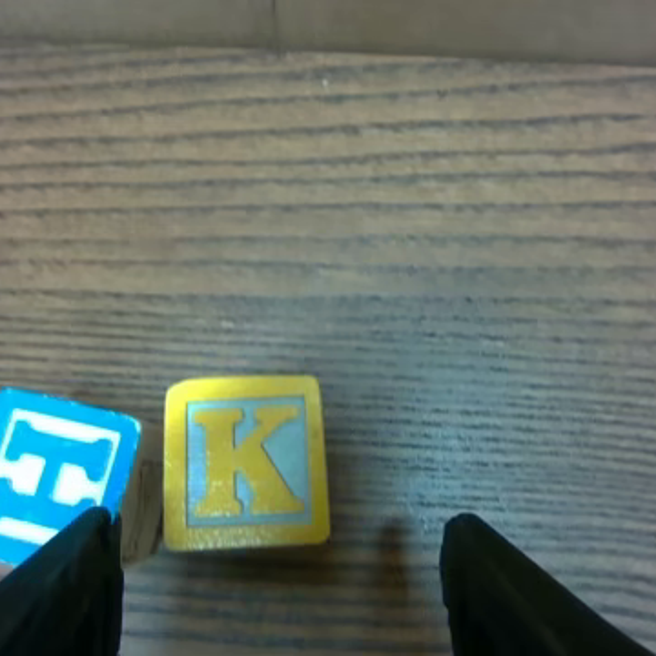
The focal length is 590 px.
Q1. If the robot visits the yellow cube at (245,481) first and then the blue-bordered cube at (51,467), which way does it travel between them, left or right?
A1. left

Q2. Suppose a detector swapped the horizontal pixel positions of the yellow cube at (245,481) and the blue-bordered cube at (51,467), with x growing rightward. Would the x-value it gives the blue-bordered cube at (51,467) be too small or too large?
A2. too large

